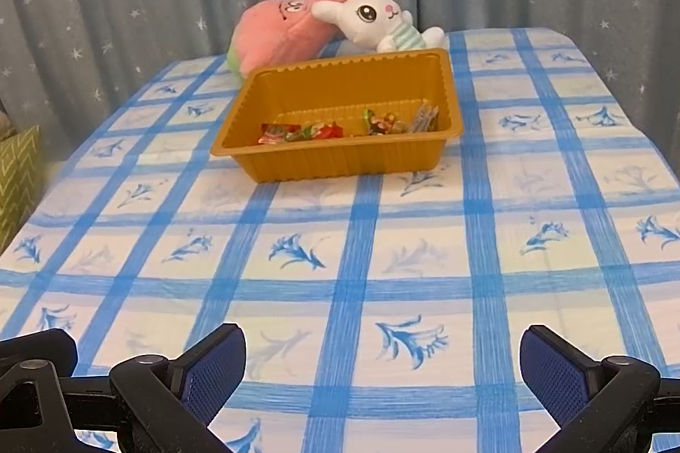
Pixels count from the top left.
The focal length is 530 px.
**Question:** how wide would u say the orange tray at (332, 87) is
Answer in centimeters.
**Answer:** 26.7 cm.

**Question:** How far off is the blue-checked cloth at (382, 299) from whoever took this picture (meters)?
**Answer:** 0.428 m.

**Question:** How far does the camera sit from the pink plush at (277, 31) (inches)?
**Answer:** 29.7 in.

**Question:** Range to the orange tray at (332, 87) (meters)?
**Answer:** 0.690 m.

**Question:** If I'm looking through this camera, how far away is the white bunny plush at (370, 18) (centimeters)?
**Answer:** 71.7 cm.

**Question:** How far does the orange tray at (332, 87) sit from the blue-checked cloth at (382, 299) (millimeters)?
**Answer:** 359 mm.

